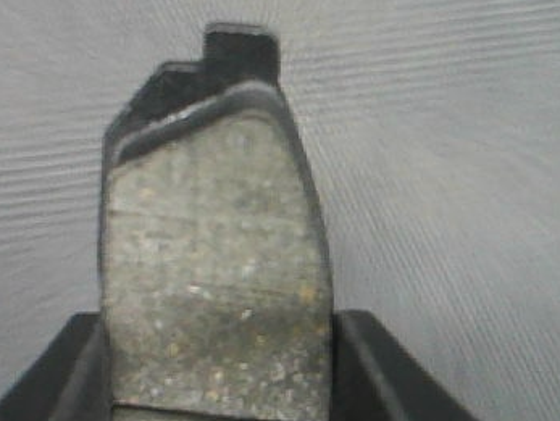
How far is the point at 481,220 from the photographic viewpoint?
0.647 feet

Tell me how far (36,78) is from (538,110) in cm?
12.1

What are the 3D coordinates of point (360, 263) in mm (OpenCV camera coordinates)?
(19, 13, 192)

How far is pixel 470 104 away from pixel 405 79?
0.67 inches

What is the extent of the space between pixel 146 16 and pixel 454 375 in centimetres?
11.2

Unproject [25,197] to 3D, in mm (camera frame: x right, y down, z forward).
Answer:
(-59, -3, 180)

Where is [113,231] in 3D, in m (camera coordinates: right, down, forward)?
(-0.024, 0.003, 0.112)

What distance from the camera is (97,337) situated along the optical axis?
0.109 meters

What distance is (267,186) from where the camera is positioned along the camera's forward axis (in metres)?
0.114

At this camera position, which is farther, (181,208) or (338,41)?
(338,41)

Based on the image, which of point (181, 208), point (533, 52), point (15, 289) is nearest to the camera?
point (181, 208)

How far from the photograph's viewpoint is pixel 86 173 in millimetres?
182

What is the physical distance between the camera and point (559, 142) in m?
0.200

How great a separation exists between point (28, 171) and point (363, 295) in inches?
3.31

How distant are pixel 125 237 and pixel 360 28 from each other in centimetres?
10.3

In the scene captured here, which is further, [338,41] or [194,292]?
[338,41]

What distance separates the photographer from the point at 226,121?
112mm

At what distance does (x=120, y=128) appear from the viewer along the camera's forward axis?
11.4cm

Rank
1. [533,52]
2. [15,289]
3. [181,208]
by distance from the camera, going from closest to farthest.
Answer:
[181,208] < [15,289] < [533,52]

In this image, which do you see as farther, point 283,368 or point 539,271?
point 539,271

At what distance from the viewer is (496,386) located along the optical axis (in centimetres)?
19.7

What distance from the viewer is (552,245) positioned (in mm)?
200

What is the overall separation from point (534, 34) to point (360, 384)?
128 mm
